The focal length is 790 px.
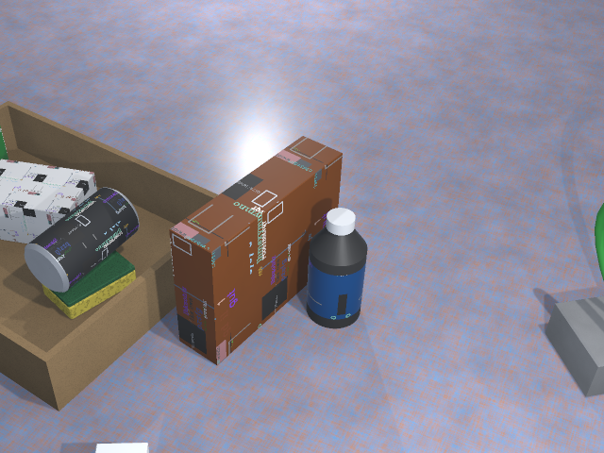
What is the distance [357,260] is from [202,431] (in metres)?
0.235

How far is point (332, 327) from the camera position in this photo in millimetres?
883

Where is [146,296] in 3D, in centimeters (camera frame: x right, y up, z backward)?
(-16.7, -7.6, -84.2)

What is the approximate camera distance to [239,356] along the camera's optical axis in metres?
0.849

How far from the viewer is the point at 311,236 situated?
893mm

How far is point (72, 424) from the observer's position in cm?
77.3

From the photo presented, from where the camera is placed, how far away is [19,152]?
1123 mm

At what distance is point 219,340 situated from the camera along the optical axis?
817 mm

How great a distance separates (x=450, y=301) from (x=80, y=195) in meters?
0.464

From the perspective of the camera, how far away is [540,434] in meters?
0.786

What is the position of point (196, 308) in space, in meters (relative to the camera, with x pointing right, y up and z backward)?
(-0.108, -0.083, -0.802)

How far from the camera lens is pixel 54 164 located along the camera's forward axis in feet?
3.605

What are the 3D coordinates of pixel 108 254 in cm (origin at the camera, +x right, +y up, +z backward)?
(-22.0, -3.2, -88.9)

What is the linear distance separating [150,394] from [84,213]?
216 mm

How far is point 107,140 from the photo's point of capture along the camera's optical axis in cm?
116.0
